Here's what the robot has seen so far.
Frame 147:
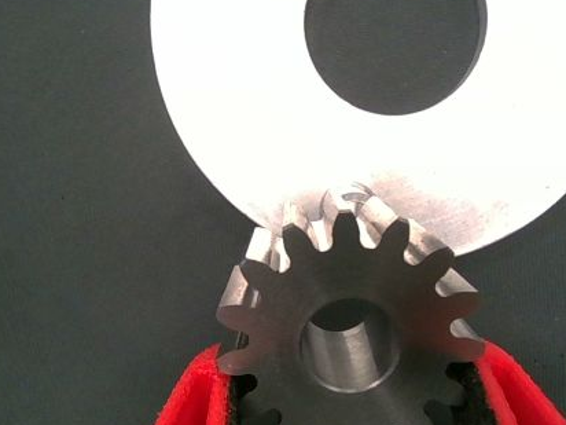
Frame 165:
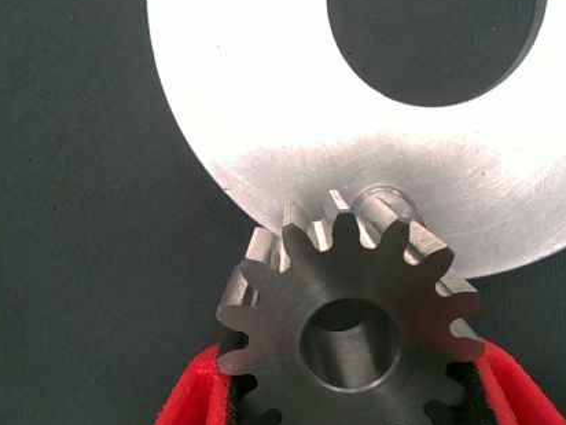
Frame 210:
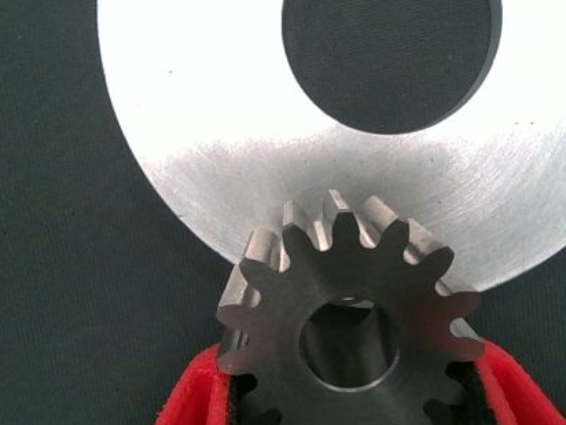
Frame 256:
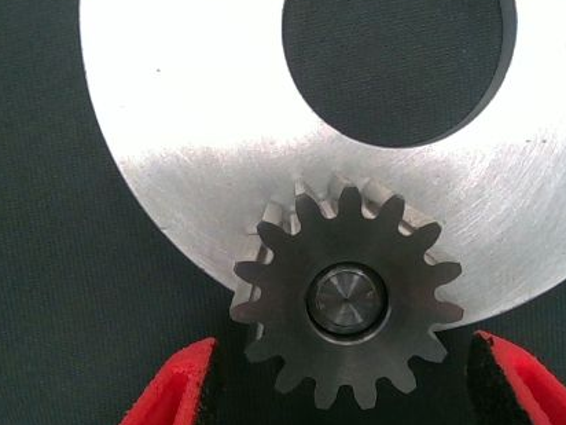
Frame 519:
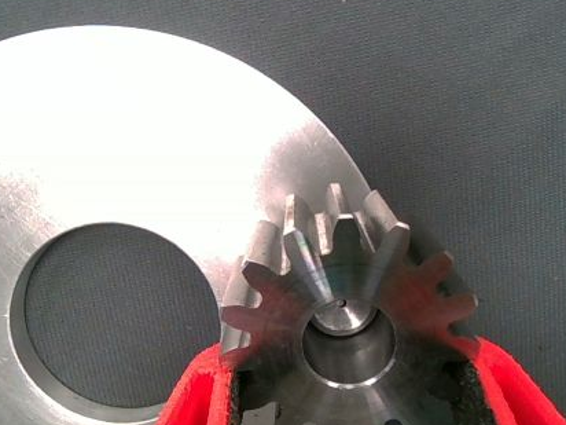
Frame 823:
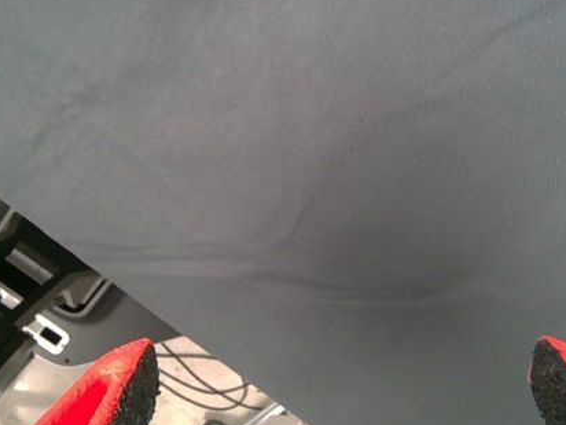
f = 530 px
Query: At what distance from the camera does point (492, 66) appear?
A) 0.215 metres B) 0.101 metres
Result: A
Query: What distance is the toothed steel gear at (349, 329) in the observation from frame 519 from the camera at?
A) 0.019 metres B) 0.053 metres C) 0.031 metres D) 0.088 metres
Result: D
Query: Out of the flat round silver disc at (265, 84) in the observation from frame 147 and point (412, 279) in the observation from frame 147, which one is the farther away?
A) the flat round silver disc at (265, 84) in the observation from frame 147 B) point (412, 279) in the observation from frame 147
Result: A
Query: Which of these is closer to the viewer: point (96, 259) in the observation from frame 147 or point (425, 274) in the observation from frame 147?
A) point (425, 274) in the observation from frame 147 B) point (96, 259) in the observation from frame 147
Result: A
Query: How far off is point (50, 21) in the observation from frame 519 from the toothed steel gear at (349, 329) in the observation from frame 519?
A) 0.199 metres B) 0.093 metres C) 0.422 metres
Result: B
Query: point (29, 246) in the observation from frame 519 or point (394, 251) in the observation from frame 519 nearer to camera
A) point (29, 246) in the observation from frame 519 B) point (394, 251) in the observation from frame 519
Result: B
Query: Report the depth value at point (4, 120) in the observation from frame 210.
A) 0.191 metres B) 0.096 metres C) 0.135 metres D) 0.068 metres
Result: C
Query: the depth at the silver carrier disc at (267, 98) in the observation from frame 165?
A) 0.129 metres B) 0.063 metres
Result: A
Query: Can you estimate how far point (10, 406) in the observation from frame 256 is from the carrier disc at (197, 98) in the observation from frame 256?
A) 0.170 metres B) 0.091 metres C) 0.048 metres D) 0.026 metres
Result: B
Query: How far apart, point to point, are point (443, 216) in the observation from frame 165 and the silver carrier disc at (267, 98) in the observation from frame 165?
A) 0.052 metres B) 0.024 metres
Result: A
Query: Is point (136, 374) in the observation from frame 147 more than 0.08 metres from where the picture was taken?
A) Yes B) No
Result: A
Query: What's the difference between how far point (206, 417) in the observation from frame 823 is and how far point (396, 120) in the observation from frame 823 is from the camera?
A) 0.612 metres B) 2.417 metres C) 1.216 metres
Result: C
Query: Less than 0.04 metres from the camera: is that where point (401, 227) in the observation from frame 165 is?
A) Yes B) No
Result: B
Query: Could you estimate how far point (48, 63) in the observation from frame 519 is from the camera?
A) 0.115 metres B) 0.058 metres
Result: A
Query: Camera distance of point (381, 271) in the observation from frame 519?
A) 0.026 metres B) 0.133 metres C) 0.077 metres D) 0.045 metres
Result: C
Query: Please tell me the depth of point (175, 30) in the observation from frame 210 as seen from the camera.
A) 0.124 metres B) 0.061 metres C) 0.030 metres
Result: A
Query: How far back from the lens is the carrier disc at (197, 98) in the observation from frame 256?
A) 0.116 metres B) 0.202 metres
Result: A
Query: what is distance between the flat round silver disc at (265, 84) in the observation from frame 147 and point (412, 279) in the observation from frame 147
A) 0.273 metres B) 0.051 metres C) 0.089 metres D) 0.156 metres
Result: C
